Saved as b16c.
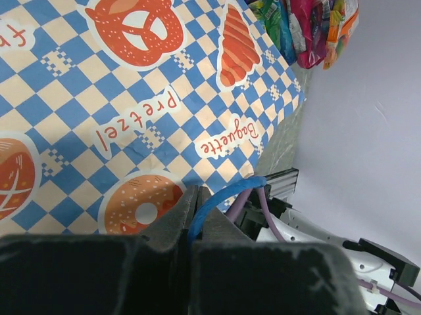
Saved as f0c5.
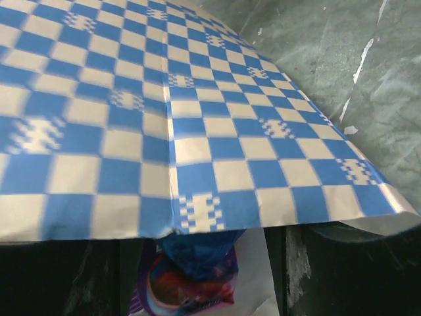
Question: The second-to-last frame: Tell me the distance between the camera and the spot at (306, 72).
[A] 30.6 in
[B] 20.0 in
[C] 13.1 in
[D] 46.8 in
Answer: A

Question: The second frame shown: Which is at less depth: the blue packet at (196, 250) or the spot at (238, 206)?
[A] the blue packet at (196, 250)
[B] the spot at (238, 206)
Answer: B

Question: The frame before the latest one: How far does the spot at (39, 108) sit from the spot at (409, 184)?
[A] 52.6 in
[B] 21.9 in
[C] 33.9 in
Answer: C

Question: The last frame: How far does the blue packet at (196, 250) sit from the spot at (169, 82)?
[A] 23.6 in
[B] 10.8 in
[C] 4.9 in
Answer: C

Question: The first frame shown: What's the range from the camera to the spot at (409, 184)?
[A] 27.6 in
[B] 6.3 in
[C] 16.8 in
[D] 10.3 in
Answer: A

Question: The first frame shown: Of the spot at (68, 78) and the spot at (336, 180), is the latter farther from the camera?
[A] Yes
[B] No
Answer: A

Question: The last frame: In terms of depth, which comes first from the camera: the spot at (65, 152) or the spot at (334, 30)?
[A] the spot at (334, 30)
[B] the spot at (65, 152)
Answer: B

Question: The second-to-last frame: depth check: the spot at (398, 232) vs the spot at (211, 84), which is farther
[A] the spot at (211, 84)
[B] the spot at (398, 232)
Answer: B

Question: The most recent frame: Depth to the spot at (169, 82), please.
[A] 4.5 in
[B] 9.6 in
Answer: A

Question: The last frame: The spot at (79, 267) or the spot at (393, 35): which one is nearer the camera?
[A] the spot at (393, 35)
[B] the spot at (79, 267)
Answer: B

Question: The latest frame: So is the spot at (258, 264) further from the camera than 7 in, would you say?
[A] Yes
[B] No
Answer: A

